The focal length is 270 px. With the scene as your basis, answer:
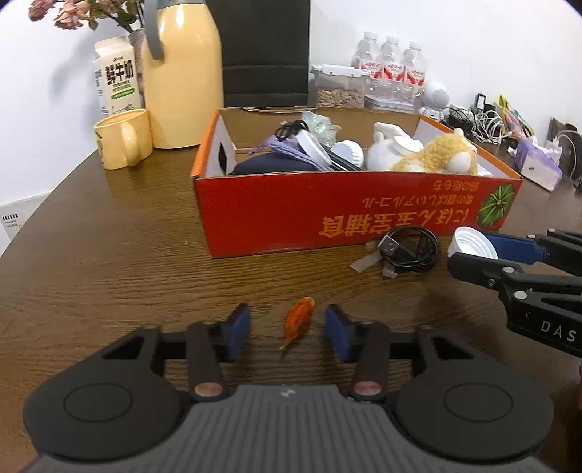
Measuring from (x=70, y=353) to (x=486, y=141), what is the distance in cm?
93.9

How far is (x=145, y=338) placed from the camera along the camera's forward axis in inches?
3.21

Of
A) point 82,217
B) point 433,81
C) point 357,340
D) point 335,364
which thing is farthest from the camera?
point 433,81

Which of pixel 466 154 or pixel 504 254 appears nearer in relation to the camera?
pixel 504 254

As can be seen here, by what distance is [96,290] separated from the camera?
0.584ft

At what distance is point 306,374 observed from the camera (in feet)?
0.462

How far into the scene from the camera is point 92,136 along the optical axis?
0.569 meters

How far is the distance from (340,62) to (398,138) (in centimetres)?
45.3

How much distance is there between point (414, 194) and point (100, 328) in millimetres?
258

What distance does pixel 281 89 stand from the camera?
19.24 inches

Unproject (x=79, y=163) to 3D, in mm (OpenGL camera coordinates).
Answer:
(-628, 240, -605)

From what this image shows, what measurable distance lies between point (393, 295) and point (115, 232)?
0.263 metres

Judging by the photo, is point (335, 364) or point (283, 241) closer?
point (335, 364)

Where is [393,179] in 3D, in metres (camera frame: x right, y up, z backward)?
(0.075, 0.046, -0.183)

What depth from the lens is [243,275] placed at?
0.649 ft

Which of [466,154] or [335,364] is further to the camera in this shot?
[466,154]

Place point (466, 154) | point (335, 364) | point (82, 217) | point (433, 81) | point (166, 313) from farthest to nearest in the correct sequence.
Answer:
point (433, 81)
point (82, 217)
point (466, 154)
point (166, 313)
point (335, 364)

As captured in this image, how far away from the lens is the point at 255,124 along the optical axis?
354mm

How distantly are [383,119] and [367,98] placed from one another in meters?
0.212

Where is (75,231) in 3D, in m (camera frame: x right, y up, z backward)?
(-0.240, 0.013, -0.235)

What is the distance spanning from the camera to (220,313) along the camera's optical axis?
6.74 inches

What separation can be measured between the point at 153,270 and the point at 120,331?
0.197 ft

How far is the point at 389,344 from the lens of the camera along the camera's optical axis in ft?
0.271
